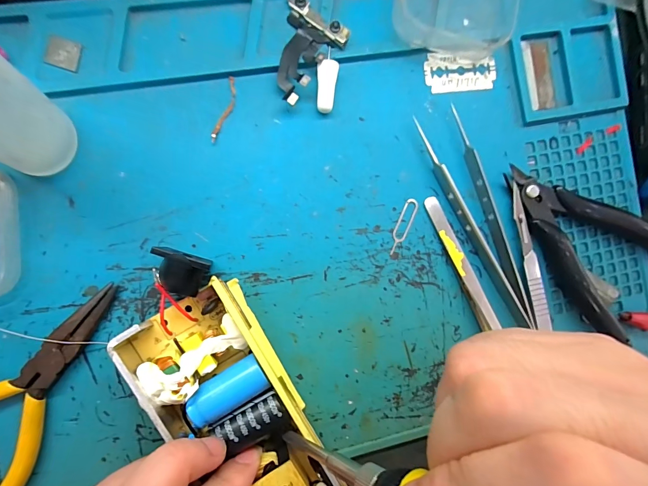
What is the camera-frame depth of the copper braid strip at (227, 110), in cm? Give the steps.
Edges: (235, 79), (214, 143)
Actual size parallel to the image plane ~ 3.4 cm
Size in the image = sqrt((235 - 214)**2 + (143 - 79)**2) = 67 px
Focal length ~ 330 px
Depth = focal length * actual size / size in the image = 330 * 3.4 / 67 = 16.7 cm
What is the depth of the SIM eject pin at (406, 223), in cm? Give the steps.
Edges: (414, 198), (391, 256)
Actual size parallel to the image plane ~ 3.4 cm
Size in the image = sqrt((414 - 391)**2 + (256 - 198)**2) = 62 px
Depth = focal length * actual size / size in the image = 330 * 3.4 / 62 = 18.1 cm
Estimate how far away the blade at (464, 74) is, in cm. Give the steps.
Edges: (423, 72), (496, 72)
Actual size parallel to the image plane ~ 4.1 cm
Size in the image = 496 - 423 = 73 px
Depth = focal length * actual size / size in the image = 330 * 4.1 / 73 = 18.5 cm
